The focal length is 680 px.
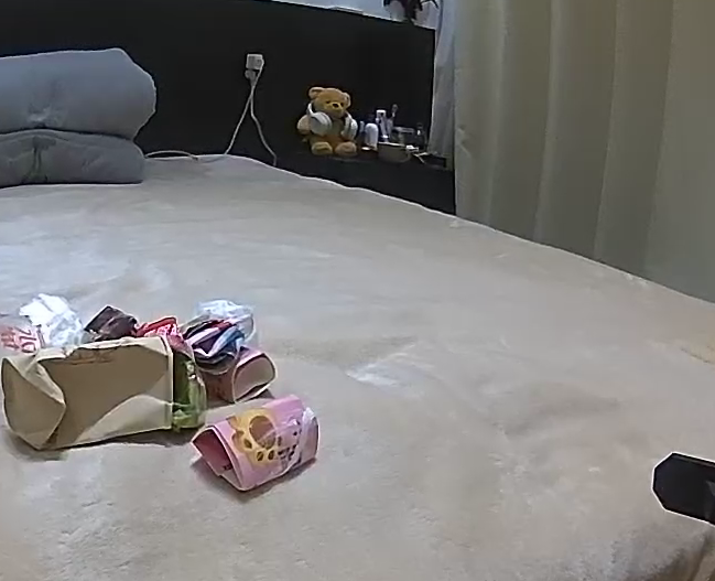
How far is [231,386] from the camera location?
394 millimetres

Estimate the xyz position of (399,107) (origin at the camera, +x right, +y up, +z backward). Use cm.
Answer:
(18.4, 70.1, -255.5)

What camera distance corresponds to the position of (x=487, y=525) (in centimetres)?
34.4

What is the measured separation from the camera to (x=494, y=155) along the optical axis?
7.225ft

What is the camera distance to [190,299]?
599mm

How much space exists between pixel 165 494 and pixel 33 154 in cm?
138.5

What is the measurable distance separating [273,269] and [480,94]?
1690 millimetres

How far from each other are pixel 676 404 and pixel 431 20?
2342 mm

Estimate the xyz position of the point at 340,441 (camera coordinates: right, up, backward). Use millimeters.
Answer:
(-9, -87, -387)

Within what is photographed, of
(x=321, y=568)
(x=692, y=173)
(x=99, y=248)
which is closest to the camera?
(x=321, y=568)

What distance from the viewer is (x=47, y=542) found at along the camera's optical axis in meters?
0.260

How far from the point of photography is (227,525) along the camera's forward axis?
11.91 inches

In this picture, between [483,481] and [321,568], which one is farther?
[483,481]

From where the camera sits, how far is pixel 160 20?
1991mm

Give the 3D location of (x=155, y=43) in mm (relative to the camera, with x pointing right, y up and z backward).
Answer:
(-591, 804, -1997)

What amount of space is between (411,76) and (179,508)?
2.463 metres

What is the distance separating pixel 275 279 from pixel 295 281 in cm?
2.1

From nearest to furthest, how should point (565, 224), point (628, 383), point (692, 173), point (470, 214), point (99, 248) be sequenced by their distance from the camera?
point (628, 383) < point (99, 248) < point (692, 173) < point (565, 224) < point (470, 214)

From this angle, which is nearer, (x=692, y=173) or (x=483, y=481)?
(x=483, y=481)

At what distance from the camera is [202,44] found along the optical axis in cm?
208.1

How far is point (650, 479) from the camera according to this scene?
0.423 metres

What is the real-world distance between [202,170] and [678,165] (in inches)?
47.36

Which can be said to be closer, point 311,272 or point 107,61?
point 311,272
